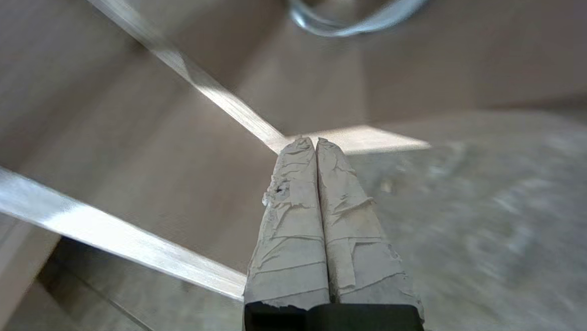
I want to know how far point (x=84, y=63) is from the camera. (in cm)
13.4 cm
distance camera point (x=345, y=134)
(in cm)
15.3 cm
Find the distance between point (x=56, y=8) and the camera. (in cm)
12.8 cm
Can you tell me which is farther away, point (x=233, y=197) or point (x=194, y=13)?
point (x=233, y=197)
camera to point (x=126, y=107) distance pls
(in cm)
14.4 cm
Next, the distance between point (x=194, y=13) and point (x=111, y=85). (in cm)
5.2 cm
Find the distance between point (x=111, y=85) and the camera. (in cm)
14.1 cm
